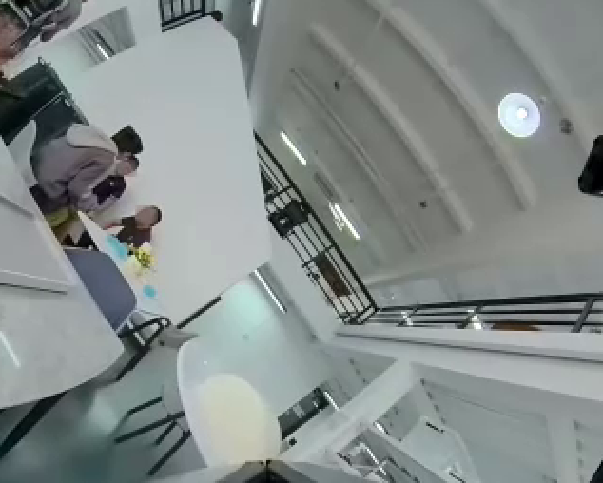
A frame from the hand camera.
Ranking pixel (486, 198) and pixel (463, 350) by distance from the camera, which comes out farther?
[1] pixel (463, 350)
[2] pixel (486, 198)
[2]
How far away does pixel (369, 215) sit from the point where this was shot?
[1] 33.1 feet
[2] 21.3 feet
[2]
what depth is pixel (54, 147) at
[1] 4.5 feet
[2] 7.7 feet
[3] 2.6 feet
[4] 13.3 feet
[1]
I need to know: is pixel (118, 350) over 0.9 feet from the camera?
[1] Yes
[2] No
[1]
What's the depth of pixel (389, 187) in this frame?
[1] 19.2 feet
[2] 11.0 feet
[1]
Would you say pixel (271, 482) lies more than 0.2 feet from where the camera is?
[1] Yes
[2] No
[1]
